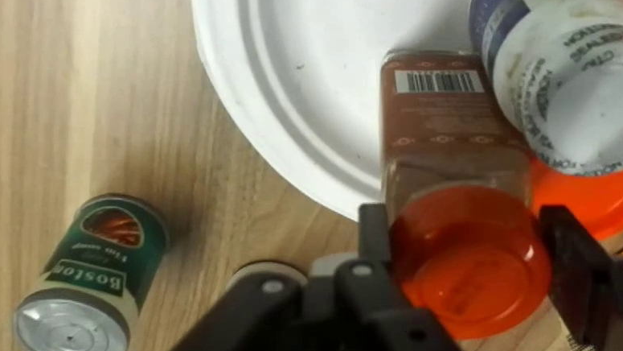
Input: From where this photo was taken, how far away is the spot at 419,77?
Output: Measured from the camera, the spot at 419,77 is 0.204 m away.
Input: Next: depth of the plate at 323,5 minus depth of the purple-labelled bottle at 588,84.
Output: The extra depth of the plate at 323,5 over the purple-labelled bottle at 588,84 is 0.081 m.
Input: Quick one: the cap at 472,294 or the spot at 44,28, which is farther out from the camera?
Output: Ranking the spot at 44,28 and the cap at 472,294 by depth, the farther comes out as the spot at 44,28.
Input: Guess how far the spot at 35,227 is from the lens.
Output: The spot at 35,227 sits 0.303 m from the camera.
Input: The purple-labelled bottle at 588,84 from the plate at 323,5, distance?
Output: The distance separating the purple-labelled bottle at 588,84 and the plate at 323,5 is roughly 0.110 m.
